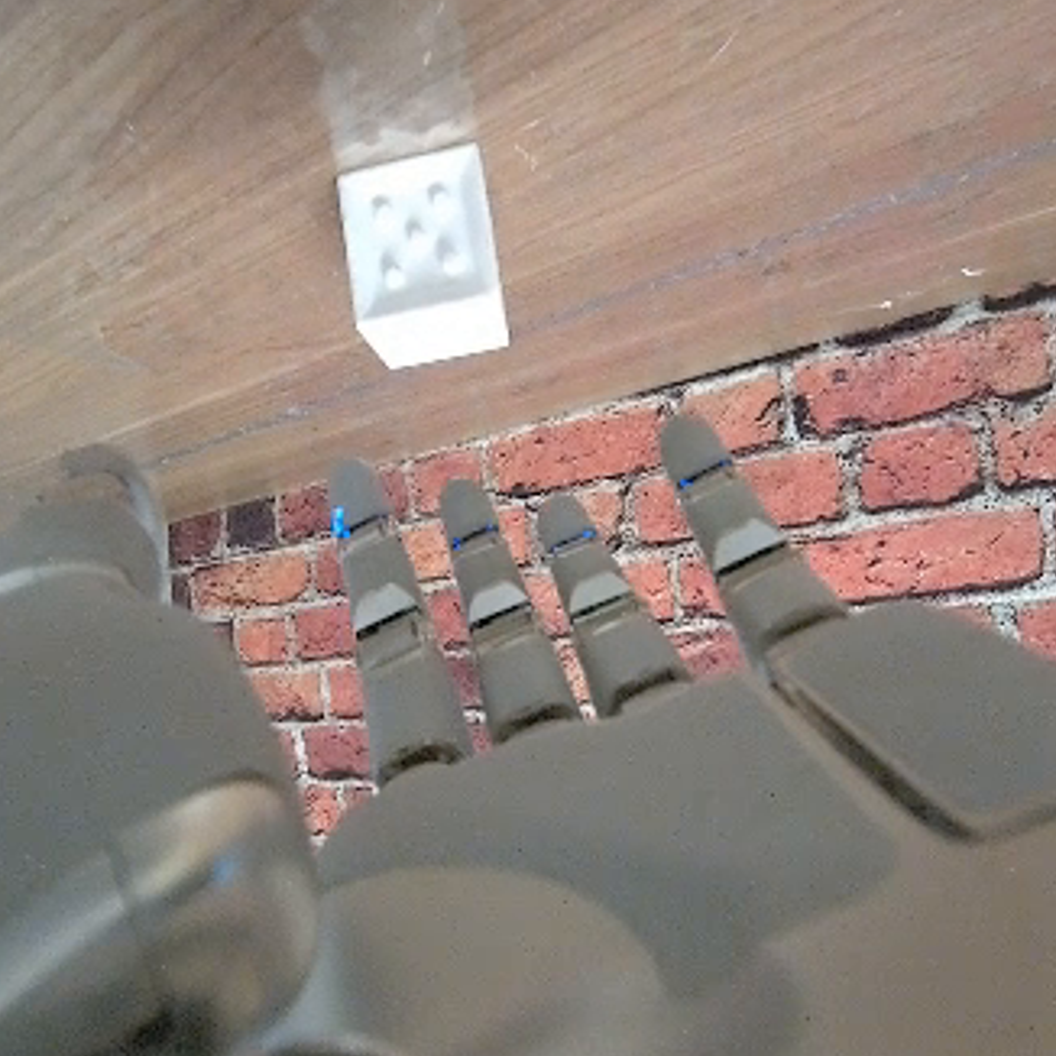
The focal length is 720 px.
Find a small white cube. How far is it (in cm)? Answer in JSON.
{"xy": [419, 225], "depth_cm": 25.7}
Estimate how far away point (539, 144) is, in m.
0.26
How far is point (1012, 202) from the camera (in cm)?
38.8
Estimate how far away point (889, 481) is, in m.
0.60
